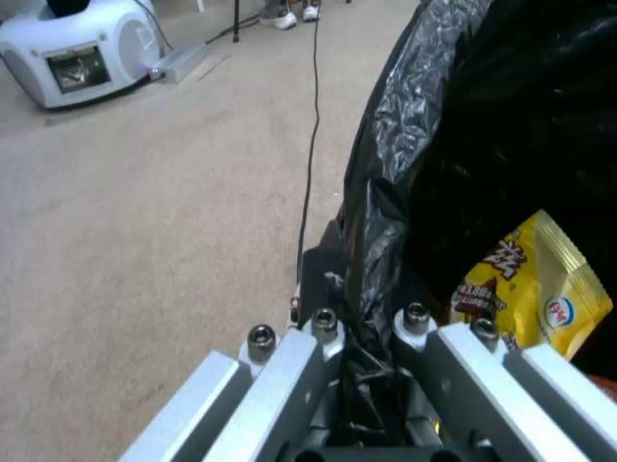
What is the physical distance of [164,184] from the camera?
76.0cm

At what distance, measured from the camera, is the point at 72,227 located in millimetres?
691

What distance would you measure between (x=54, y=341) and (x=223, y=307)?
280mm

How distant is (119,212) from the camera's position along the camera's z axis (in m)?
0.71

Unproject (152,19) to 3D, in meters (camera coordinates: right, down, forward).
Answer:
(-0.592, -0.613, 1.178)

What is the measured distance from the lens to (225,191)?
71.4cm

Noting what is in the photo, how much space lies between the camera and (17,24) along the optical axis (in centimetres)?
101.1

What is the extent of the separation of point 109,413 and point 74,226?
0.42 metres

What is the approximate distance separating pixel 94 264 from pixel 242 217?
0.29 metres

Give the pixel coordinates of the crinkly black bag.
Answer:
[392,160]

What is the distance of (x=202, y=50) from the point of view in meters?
1.31

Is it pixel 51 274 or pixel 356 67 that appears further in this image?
pixel 356 67

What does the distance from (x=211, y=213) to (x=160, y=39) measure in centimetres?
87.0

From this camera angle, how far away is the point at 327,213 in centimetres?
63.3

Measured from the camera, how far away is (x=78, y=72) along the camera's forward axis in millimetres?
1045

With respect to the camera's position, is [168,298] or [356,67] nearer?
[168,298]

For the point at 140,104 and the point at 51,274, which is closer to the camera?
the point at 51,274

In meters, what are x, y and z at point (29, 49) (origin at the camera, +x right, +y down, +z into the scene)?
(-0.882, -0.439, 0.981)
